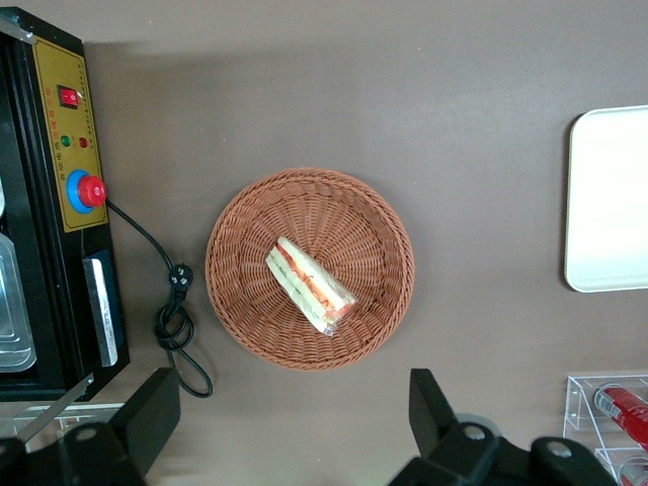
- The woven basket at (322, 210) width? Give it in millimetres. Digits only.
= 289
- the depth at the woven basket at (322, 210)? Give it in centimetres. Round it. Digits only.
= 57
